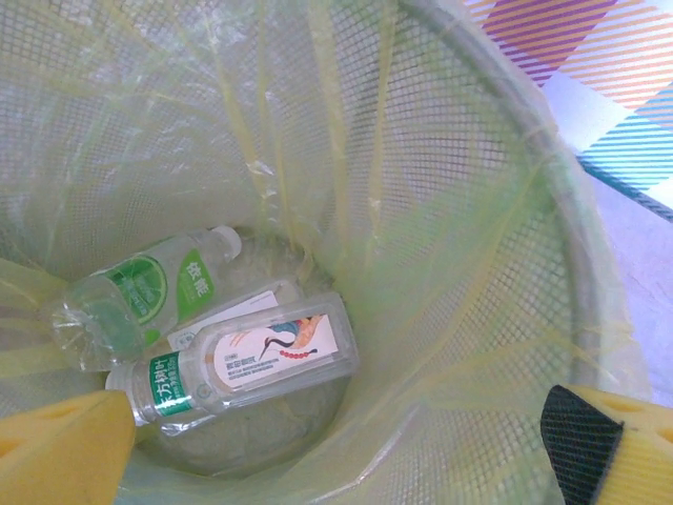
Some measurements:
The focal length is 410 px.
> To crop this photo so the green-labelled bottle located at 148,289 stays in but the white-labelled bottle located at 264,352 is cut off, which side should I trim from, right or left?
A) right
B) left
A) right
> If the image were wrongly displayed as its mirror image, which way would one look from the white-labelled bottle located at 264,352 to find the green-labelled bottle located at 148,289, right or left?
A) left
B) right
B) right
